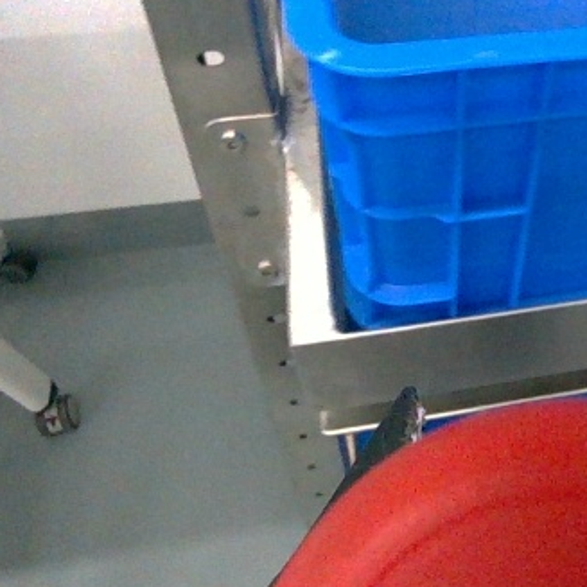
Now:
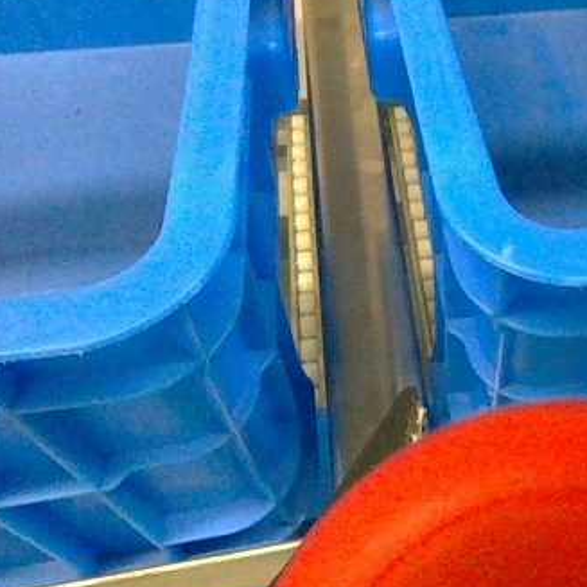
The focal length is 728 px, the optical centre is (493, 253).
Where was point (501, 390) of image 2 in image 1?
[366, 210]
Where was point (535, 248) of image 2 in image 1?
[359, 55]
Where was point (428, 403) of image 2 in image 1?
[337, 262]
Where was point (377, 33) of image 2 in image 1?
out of view
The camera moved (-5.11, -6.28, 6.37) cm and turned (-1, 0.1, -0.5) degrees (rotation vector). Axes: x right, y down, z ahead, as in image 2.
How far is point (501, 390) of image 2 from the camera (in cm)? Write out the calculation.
Match in image 1: (366, 210)
Lens distortion: small
With the camera's turn undone = (366, 210) rotated by (1, -0.1, 0.5) degrees = (365, 196)
Shift in y = 196 - 390 = -194 px
Pixels from centre = 196 - 253 = -57 px
Depth = (focal length · move down - pixels from centre · move ahead) / shift = (728 · (-6.28) - (-57) · 6.37) / (-194) = (-4571.84 - (-363.09)) / (-194) = -4208.75 / (-194) = 21.7 cm
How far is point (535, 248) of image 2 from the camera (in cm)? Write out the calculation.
Match in image 1: (359, 55)
Lens distortion: small
With the camera's turn undone = (359, 55) rotated by (1, -0.1, 0.5) degrees = (359, 40)
Shift in y = 40 - 248 = -208 px
Pixels from centre = 40 - 253 = -213 px
Depth = (focal length · move down - pixels from centre · move ahead) / shift = (728 · (-6.28) - (-213) · 6.37) / (-208) = (-4571.84 - (-1356.81)) / (-208) = -3215.03 / (-208) = 15.5 cm
